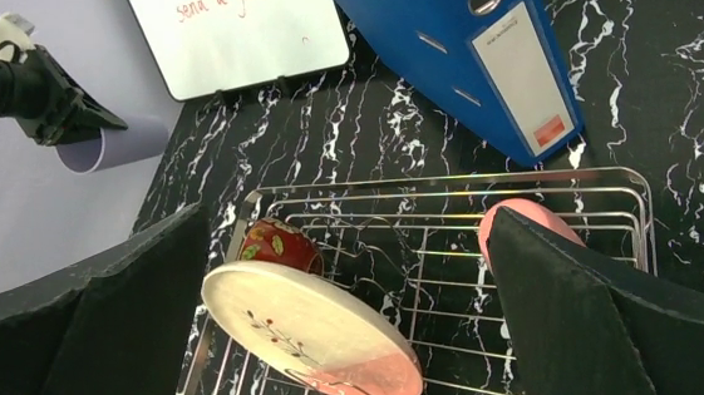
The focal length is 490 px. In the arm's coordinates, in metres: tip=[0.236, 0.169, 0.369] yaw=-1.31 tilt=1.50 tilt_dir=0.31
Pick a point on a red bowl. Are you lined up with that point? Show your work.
Red bowl: pixel (274, 240)
Going straight down, the gripper lands at: (584, 390)
Error right in the picture ≈ -0.234 m
Error up in the picture ≈ 0.143 m
Picture right, in the arm's axes = (cos(yaw), sin(yaw)) = (cos(-1.31), sin(-1.31)) = (0.258, -0.966)
Picture up, in the arm's axes = (-sin(yaw), cos(yaw)) = (0.966, 0.258)
Move = error right * picture right + error up * picture up = -0.234 * (0.258, -0.966) + 0.143 * (0.966, 0.258) = (0.078, 0.263) m
Target = tip + move = (0.236, 0.169) + (0.078, 0.263) = (0.314, 0.432) m
Distance to move = sqrt(0.078^2 + 0.263^2) = 0.274 m
Lined up (within 0.02 m)? 0.274 >= 0.02, so no
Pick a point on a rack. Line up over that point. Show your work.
Rack: pixel (397, 240)
Going straight down, the gripper lands at: (584, 390)
Error right in the picture ≈ -0.158 m
Error up in the picture ≈ 0.172 m
Picture right, in the arm's axes = (cos(yaw), sin(yaw)) = (cos(-1.31), sin(-1.31)) = (0.258, -0.966)
Picture up, in the arm's axes = (-sin(yaw), cos(yaw)) = (0.966, 0.258)
Move = error right * picture right + error up * picture up = -0.158 * (0.258, -0.966) + 0.172 * (0.966, 0.258) = (0.125, 0.197) m
Target = tip + move = (0.236, 0.169) + (0.125, 0.197) = (0.361, 0.366) m
Distance to move = sqrt(0.125^2 + 0.197^2) = 0.233 m
Lined up already (within 0.02 m)? 0.233 >= 0.02, so no
